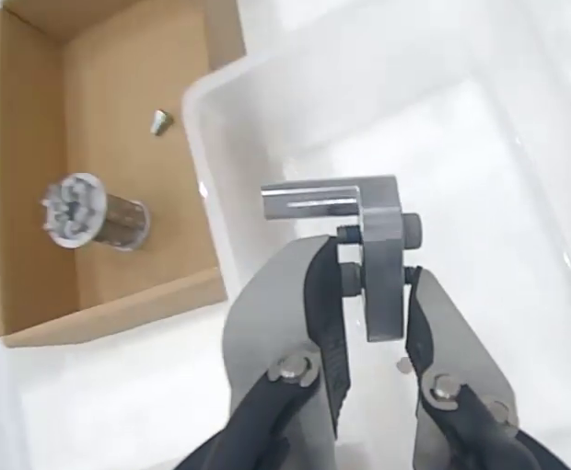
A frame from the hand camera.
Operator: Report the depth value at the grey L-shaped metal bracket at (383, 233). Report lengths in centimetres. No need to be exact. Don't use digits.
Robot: eleven centimetres
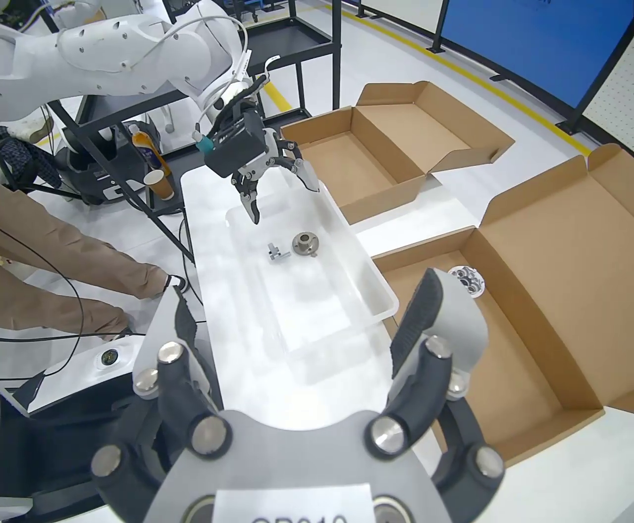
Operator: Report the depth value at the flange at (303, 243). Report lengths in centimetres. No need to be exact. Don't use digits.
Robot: forty-eight centimetres
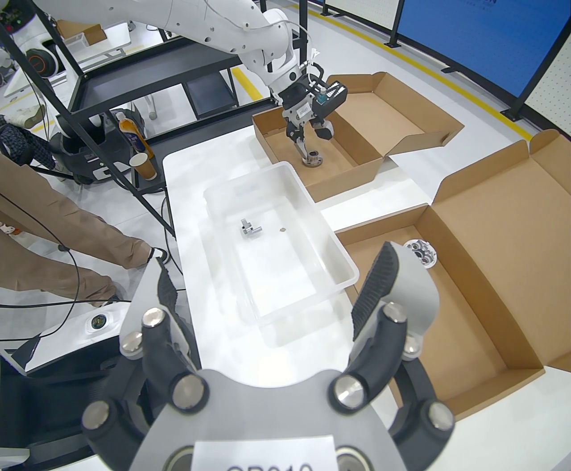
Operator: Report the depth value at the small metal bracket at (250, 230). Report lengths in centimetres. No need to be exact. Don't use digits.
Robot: forty-eight centimetres
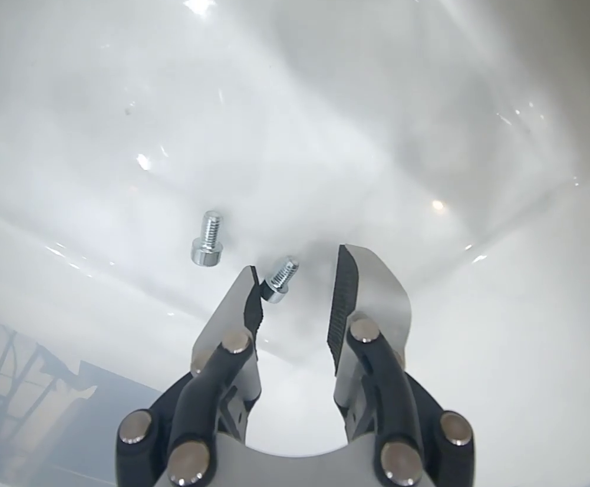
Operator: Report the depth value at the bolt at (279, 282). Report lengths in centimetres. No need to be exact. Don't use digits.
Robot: fifteen centimetres
